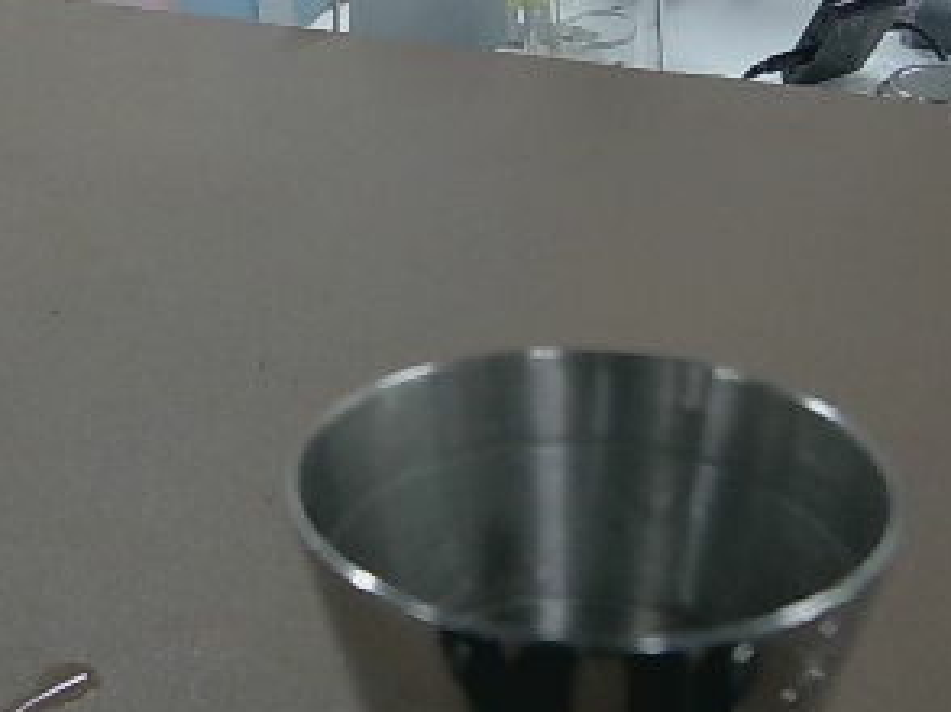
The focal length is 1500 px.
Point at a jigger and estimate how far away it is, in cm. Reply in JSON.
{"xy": [600, 567], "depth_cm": 17.6}
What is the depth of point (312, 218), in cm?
46.9
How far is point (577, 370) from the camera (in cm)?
17.9
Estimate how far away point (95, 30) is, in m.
0.644
